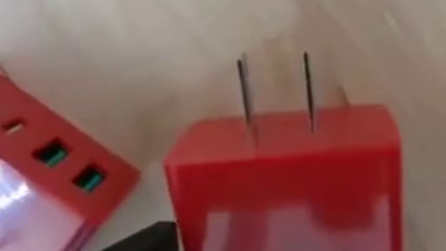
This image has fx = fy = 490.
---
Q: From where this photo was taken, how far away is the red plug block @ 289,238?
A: 9.3 centimeters
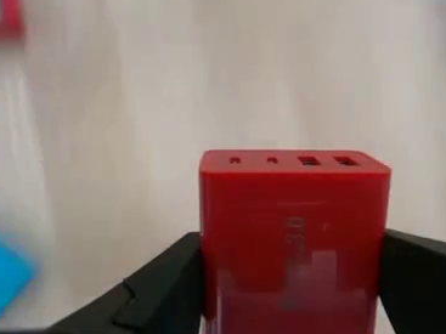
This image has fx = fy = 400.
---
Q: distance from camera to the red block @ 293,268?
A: 9.1 centimeters
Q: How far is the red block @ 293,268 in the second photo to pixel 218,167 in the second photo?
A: 3.0 centimeters
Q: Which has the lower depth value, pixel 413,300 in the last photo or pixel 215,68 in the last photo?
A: Pixel 413,300 in the last photo
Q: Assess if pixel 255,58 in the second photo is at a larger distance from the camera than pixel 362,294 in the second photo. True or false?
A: True
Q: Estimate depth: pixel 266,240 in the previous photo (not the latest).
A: 9.4 centimeters
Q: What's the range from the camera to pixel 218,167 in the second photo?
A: 9.4 centimeters
